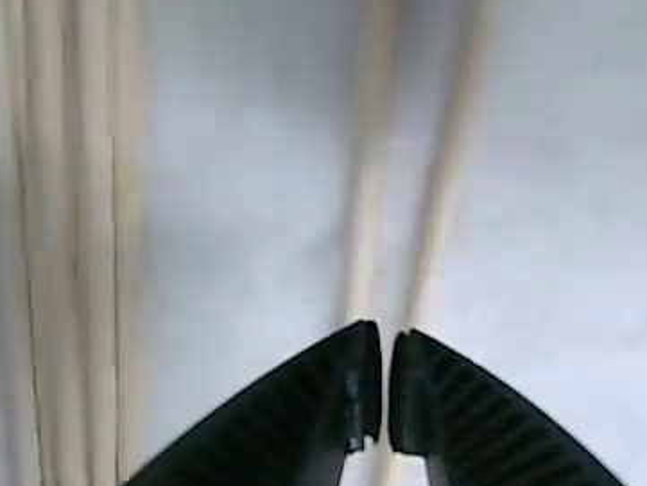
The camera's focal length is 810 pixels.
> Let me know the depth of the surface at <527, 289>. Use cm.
Around 16.6 centimetres.
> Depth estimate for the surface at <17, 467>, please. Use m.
It's about 0.189 metres away.
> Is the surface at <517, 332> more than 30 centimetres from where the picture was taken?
no
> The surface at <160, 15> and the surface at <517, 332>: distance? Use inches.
I'd say 3.7 inches.
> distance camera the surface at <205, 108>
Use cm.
16.0 centimetres.
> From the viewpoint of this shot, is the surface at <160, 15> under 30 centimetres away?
yes
